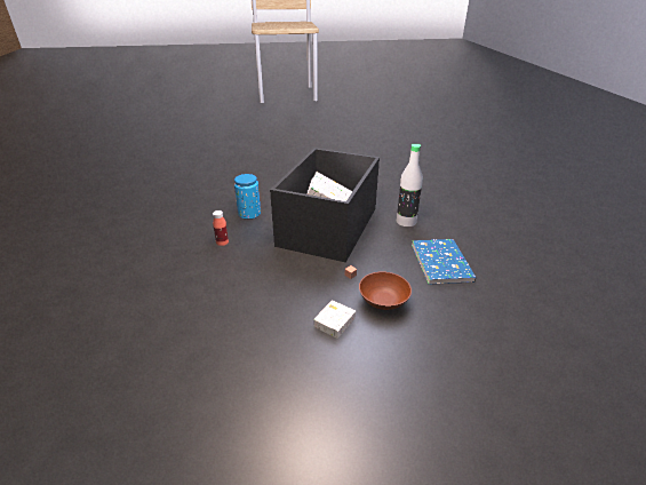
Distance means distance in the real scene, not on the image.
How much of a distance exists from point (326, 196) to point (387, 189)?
1.536 ft

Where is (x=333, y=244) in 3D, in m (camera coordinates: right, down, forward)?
(0.034, 0.005, 1.344)

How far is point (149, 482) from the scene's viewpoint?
79.2 cm

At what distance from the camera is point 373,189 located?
154.4 centimetres

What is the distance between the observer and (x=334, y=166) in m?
1.612

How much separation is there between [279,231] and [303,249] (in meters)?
0.101

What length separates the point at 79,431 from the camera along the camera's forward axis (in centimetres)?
87.7

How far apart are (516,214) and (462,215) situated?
0.212 metres

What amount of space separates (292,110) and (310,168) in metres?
1.325

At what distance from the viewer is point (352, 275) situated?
129.2cm

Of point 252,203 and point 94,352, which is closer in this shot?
point 94,352

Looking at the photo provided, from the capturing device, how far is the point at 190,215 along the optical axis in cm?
161.9

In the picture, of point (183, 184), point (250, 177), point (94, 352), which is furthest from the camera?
point (183, 184)

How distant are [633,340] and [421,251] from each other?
0.612 meters

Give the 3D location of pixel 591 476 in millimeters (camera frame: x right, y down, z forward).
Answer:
(515, 448, 800)

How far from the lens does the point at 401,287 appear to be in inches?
48.14

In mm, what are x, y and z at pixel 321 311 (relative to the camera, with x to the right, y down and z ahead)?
(-3, 188, 1133)

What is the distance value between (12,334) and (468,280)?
4.221 feet

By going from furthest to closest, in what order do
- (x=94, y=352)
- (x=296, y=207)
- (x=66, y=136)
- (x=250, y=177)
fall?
1. (x=66, y=136)
2. (x=250, y=177)
3. (x=296, y=207)
4. (x=94, y=352)

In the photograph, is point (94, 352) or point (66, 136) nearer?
point (94, 352)

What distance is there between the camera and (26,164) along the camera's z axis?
79.93 inches

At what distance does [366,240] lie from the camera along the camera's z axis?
1.472 meters

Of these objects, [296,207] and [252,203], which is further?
[252,203]
